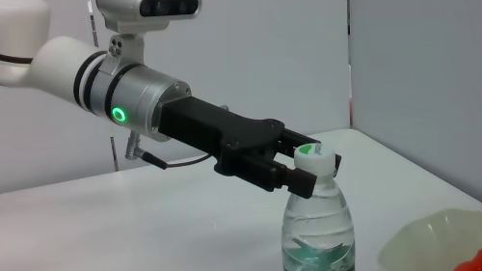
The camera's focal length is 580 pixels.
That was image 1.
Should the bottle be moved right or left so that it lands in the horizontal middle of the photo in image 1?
left
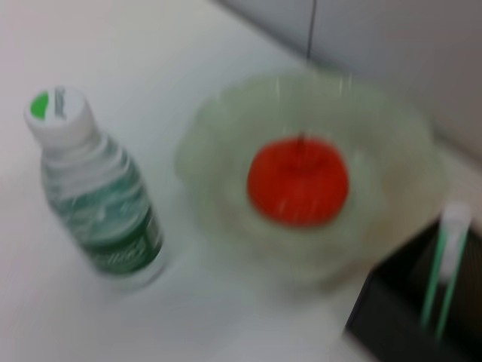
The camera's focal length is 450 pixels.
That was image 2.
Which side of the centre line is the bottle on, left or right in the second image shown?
left
